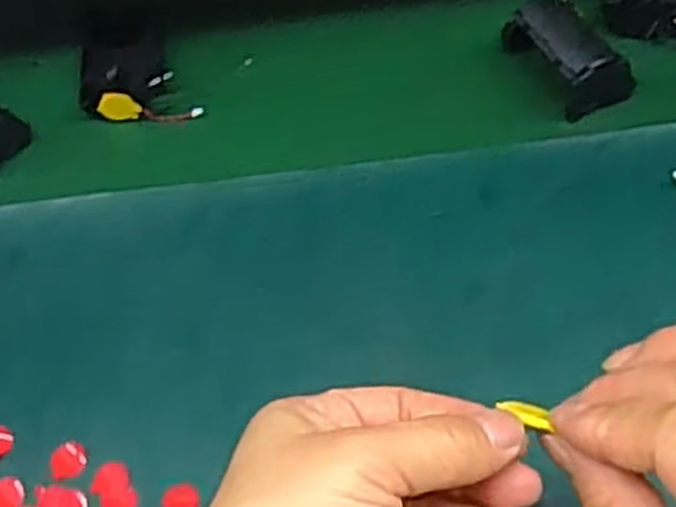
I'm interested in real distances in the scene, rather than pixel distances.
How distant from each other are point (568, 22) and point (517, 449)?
0.32 metres

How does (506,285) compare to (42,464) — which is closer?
(42,464)

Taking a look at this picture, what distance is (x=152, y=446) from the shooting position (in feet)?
1.31

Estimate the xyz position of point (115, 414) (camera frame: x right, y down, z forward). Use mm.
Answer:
(-104, 75, 407)

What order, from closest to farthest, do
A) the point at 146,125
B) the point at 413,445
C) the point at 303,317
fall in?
the point at 413,445, the point at 303,317, the point at 146,125

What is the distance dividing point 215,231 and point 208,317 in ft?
0.16

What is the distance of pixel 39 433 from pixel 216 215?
144 mm

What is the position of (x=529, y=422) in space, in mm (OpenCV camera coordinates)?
(60, 53, 289)

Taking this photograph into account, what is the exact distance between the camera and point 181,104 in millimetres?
523

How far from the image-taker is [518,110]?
547 mm

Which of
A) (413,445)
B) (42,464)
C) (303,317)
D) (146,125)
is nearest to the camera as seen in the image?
(413,445)

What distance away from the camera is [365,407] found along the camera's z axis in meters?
0.30

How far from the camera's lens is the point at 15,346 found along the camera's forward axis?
417 mm

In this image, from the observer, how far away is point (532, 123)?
0.54 meters

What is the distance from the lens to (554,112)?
54.1 centimetres

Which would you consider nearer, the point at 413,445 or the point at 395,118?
the point at 413,445

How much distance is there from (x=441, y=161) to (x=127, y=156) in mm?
180

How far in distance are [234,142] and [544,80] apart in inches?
7.36

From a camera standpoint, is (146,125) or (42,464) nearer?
(42,464)

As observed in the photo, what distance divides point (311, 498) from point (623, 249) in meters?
0.28

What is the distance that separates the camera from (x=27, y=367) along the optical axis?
1.354ft

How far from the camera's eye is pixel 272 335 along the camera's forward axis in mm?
439

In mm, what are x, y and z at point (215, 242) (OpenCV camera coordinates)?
(-64, -6, 459)
